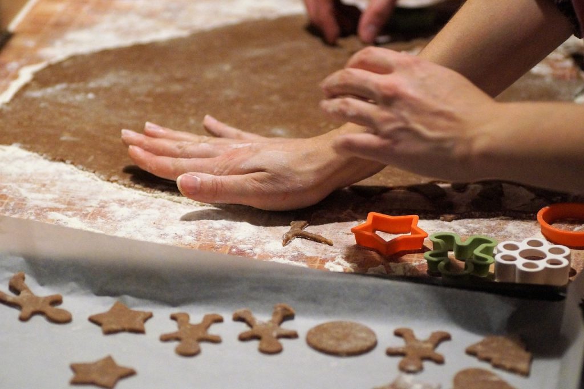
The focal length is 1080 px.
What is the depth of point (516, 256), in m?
0.685
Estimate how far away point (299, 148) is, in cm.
77.0
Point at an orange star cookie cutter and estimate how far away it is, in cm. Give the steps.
Location: (390, 227)
Edges: (351, 231), (428, 235)
Apparent span = √((428 - 351)² + (235 - 231)²) = 77 px
Real span ≈ 5.2 cm
Depth = focal length × real span / apparent span = 1080 × 5.2 / 77 = 72.9 cm
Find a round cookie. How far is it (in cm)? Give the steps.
Location: (341, 338)
Edges: (306, 337), (376, 340)
Apparent span = √((376 - 306)² + (340 - 337)²) = 70 px
Real span ≈ 4.1 cm
Depth = focal length × real span / apparent span = 1080 × 4.1 / 70 = 63.3 cm
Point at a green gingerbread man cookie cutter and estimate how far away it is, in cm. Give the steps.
Location: (462, 252)
Edges: (424, 253), (493, 255)
Apparent span = √((493 - 424)² + (255 - 253)²) = 69 px
Real span ≈ 4.5 cm
Depth = focal length × real span / apparent span = 1080 × 4.5 / 69 = 70.4 cm
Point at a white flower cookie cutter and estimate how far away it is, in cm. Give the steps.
Location: (532, 262)
Edges: (494, 260), (569, 264)
Apparent span = √((569 - 494)² + (264 - 260)²) = 75 px
Real span ≈ 4.7 cm
Depth = focal length × real span / apparent span = 1080 × 4.7 / 75 = 67.7 cm
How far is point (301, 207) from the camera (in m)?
0.782
